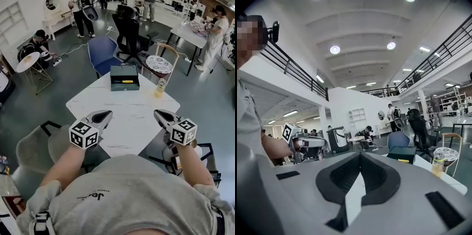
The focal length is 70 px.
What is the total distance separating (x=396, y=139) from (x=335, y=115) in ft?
12.053

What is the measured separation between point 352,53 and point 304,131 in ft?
20.033

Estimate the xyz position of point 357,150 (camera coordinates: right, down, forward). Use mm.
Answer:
(110, 1375, 2739)

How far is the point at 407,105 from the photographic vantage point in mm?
6299

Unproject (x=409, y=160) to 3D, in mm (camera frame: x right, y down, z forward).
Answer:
(439, 357, 407)

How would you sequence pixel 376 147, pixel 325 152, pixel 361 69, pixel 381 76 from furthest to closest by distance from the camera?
pixel 381 76 > pixel 361 69 > pixel 325 152 > pixel 376 147

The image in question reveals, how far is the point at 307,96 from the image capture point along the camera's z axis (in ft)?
7.635

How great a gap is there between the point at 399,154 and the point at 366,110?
3.636 m

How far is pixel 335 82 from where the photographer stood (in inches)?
260.04

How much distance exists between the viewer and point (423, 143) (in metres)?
0.934

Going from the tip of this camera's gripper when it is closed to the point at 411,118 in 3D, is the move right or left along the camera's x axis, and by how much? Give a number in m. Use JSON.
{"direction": "right", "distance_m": 1.153}

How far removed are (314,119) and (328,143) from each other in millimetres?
3596

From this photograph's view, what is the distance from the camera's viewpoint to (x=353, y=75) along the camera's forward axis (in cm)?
639.8

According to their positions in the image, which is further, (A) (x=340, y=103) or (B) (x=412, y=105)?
(B) (x=412, y=105)

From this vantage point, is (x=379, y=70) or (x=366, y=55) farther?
(x=379, y=70)

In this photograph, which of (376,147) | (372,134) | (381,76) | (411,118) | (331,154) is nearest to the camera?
(411,118)

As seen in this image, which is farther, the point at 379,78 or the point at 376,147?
the point at 379,78

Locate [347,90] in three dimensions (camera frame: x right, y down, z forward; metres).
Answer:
(-0.428, -1.664, 4.148)

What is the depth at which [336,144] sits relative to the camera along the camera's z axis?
2.799 metres

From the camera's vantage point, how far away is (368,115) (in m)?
4.003

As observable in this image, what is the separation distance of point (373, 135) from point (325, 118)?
2856 millimetres

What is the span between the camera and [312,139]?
222 millimetres

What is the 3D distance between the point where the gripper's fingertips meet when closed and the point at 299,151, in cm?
26.2

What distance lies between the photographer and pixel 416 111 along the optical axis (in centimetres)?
102.1

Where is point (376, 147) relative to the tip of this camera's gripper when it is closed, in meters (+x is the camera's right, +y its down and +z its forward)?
(0.824, 1.131, 2.353)

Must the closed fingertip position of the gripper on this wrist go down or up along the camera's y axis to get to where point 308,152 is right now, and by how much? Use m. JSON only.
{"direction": "down", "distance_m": 0.086}

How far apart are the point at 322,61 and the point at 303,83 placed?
286.8 centimetres
